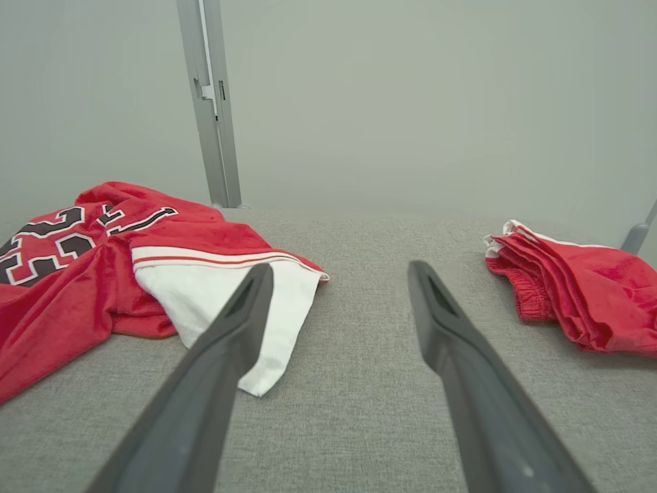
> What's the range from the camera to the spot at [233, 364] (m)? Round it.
The spot at [233, 364] appears at a camera distance of 0.08 m.
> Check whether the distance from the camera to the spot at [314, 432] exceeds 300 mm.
no
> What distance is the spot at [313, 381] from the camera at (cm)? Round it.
The range from the camera to the spot at [313, 381] is 22 cm.
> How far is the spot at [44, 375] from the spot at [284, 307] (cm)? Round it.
The actual distance between the spot at [44, 375] and the spot at [284, 307] is close to 16 cm.
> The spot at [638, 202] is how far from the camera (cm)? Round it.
In camera coordinates, the spot at [638, 202] has a depth of 76 cm.
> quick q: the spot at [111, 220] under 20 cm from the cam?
no
